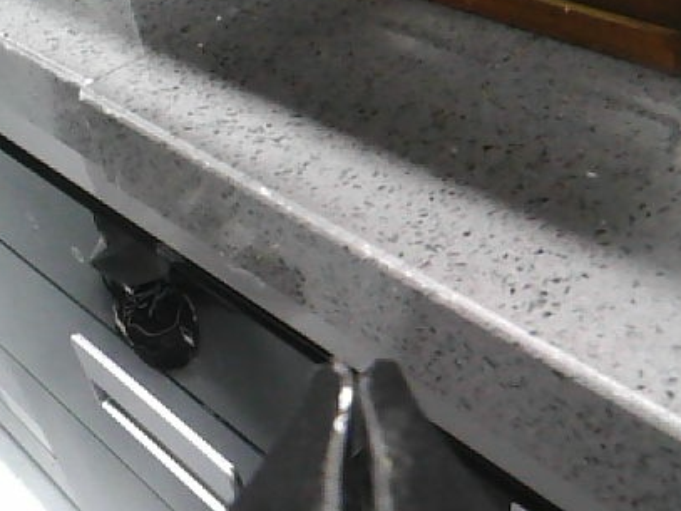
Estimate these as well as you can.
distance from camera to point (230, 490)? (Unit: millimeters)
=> ~480 mm
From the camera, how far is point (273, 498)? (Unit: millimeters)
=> ~81 mm
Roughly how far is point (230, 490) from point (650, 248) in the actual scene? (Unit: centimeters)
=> ~34.1 cm
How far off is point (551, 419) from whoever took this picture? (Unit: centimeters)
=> ~18.9 cm
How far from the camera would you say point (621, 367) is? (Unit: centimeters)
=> ~17.4 cm
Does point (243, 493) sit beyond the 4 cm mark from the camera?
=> yep
